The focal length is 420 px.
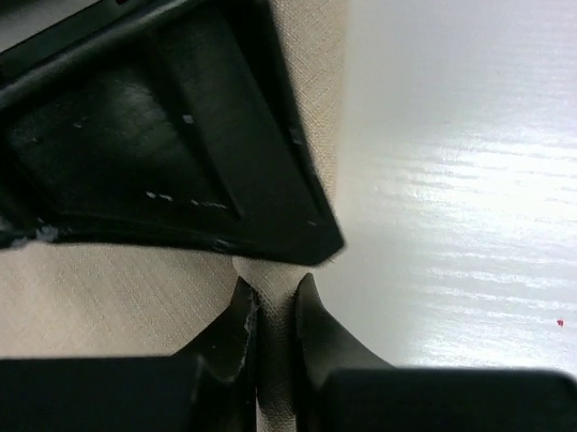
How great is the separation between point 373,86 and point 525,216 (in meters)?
0.070

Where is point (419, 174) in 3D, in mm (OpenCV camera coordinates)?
(47, -15, 151)

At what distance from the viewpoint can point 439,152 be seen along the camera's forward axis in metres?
0.150

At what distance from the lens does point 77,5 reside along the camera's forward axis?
83 mm

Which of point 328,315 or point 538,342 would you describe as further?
point 538,342

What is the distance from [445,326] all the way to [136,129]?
12.1cm

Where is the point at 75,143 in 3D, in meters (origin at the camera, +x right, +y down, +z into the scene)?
(-0.043, -0.014, 0.083)

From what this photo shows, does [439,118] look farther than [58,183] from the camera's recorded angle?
Yes

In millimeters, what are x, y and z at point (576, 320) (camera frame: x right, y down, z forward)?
(96, 35, 139)

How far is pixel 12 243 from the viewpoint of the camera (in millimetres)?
77

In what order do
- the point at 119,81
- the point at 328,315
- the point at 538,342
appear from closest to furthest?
the point at 119,81
the point at 328,315
the point at 538,342

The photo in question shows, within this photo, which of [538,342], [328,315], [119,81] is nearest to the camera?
[119,81]

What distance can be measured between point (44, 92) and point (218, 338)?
6.0 cm

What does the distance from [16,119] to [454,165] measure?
131mm

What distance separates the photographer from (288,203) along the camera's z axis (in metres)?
0.111

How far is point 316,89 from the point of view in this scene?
155mm

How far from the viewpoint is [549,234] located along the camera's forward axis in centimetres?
14.2

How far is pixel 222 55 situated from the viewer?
0.295 ft

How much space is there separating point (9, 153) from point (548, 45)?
0.162 metres

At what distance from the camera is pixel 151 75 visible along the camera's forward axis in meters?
0.085

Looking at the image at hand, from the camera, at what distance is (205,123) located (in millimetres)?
94

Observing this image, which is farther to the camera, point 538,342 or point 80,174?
point 538,342

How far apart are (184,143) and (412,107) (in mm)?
93
